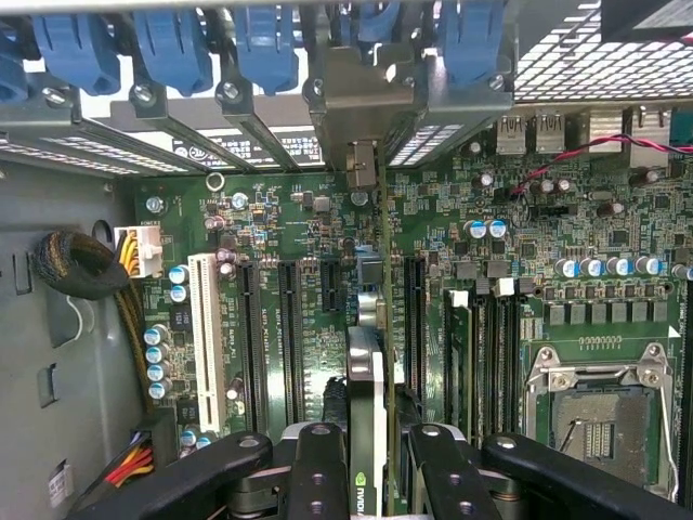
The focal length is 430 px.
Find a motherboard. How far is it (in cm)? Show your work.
Pixel: (539, 309)
Edge pixels: (145, 302), (684, 326)
Size in the image = sqrt((684 - 145)**2 + (326 - 302)**2) = 540 px
Physical size ~ 27.3 cm
Distance = focal length * physical size / size in the image = 430 * 27.3 / 540 = 21.7 cm
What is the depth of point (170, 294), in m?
0.206
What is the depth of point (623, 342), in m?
0.215
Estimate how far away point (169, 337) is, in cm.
21.2
